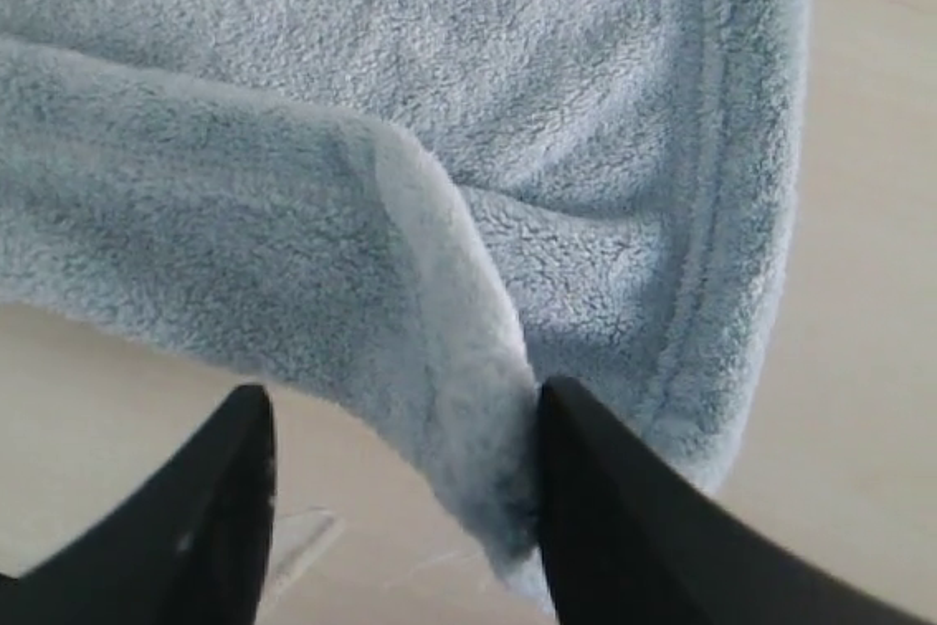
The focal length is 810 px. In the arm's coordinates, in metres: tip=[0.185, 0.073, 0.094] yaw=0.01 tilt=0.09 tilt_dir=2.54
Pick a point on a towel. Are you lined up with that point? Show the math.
Towel: at (534, 215)
Spot straight below the gripper: (426, 227)
Offset right in the image ≈ 0.028 m
Offset up in the image ≈ 0.007 m
Image right, in the arm's axes = (cos(yaw), sin(yaw)) = (cos(0.01), sin(0.01)) = (1.000, 0.010)
Image up, in the arm's axes = (-sin(yaw), cos(yaw)) = (-0.010, 1.000)
Move = offset right · image right + offset up · image up = 0.028 · (1.000, 0.010) + 0.007 · (-0.010, 1.000) = (0.028, 0.007) m
Goal = tip + move = (0.185, 0.073) + (0.028, 0.007) = (0.213, 0.080) m
Length of the move = √(0.028² + 0.007²) = 0.029 m
Lined up (within 0.02 m)? 0.029 ≥ 0.02, so no
